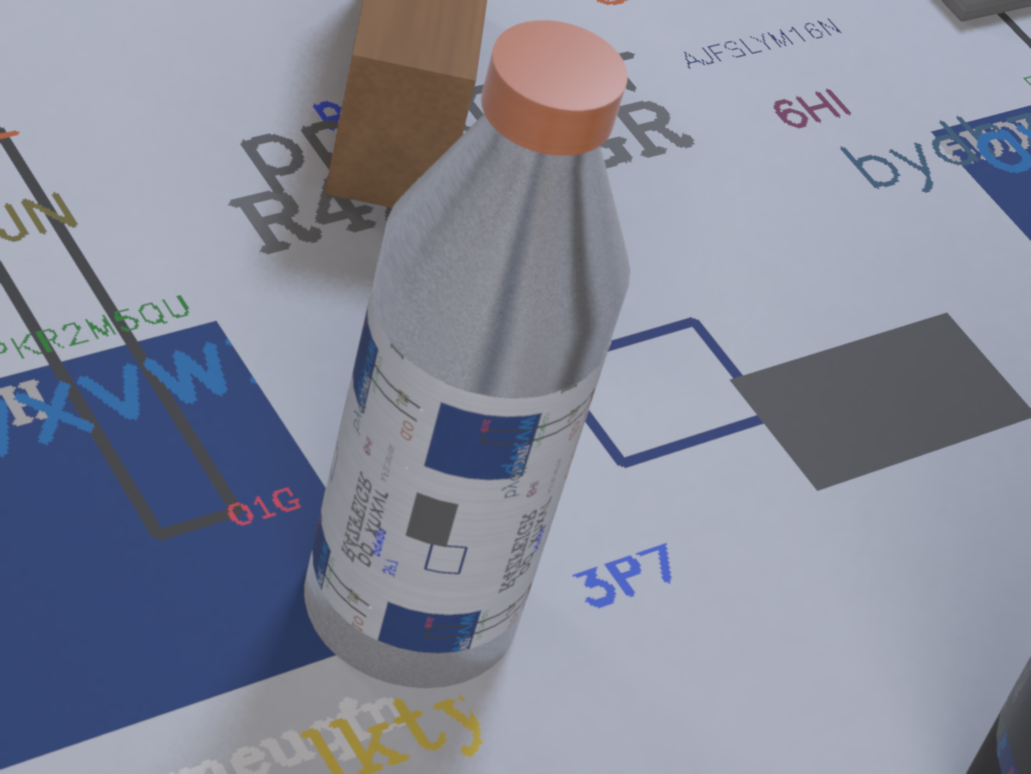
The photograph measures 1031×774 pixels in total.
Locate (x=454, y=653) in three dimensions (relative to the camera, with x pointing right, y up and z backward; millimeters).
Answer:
(-16, -68, -670)

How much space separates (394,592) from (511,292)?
0.345 ft

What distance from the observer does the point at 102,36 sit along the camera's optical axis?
0.831 m

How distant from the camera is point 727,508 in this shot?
745 millimetres

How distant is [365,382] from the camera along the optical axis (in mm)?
622

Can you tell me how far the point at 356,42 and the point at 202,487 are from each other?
0.145 m

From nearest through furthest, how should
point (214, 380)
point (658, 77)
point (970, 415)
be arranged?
point (214, 380)
point (970, 415)
point (658, 77)

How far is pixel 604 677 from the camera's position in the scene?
69.3 centimetres

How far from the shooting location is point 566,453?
632 millimetres

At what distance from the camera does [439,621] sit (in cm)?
65.9

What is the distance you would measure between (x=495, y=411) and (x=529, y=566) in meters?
0.071

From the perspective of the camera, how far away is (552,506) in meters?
0.649

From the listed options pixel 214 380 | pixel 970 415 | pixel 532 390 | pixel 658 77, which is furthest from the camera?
pixel 658 77

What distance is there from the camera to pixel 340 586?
665 mm

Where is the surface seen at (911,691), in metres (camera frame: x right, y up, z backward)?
(0.108, -0.083, -0.712)

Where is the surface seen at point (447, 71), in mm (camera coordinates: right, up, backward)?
(-20, 92, -766)

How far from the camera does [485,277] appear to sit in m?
0.582

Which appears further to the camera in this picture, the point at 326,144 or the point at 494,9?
the point at 494,9

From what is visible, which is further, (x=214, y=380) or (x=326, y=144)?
(x=326, y=144)

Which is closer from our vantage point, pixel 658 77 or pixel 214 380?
pixel 214 380

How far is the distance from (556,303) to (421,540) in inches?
3.25

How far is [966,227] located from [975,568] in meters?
0.148

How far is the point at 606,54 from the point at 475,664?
0.182 m
